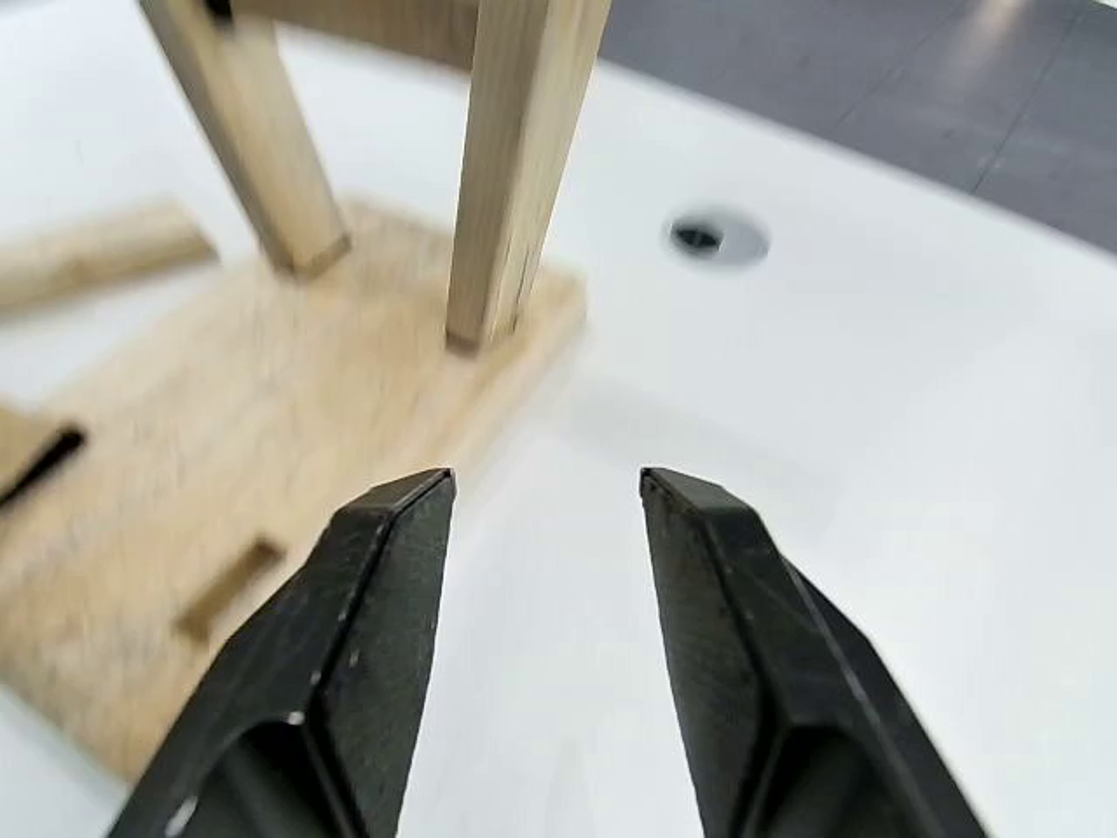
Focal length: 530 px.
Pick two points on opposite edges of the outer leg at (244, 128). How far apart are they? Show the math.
Physical size: about 3.2 cm
Edge pixels: (213, 144), (297, 103)
Apparent size = sqrt((297 - 213)^2 + (144 - 103)^2) = 93 px
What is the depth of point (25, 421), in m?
0.17
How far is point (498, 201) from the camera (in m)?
0.15
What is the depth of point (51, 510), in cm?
16.2
